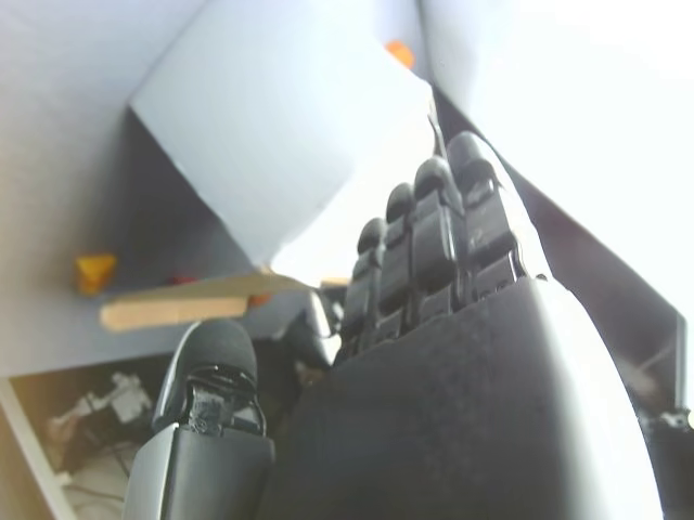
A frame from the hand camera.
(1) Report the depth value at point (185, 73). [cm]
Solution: Approximately 23.8 cm.
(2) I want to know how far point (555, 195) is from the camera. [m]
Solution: Approximately 0.507 m.
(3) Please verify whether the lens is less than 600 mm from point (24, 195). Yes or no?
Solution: Yes.
